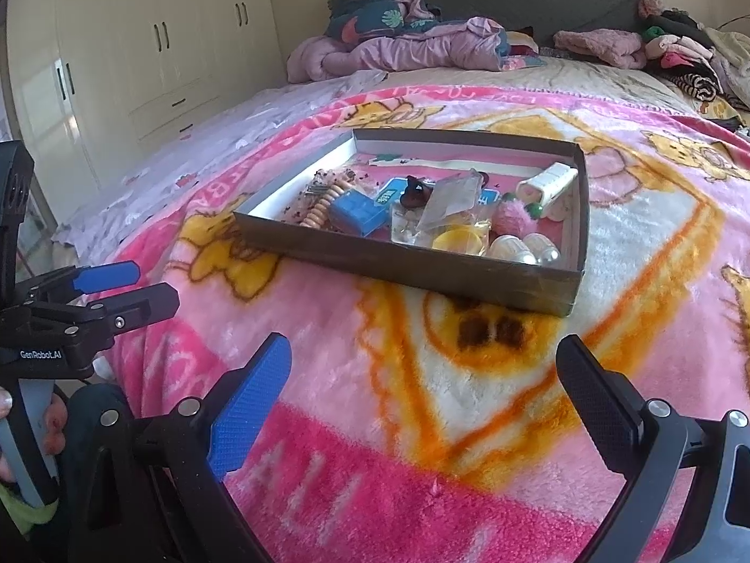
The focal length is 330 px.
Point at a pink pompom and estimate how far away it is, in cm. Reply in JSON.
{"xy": [511, 220], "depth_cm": 24.1}
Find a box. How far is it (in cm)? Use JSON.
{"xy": [526, 287], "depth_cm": 19.5}
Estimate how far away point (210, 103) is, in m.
1.941
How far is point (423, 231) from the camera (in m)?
0.256
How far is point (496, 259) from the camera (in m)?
0.191
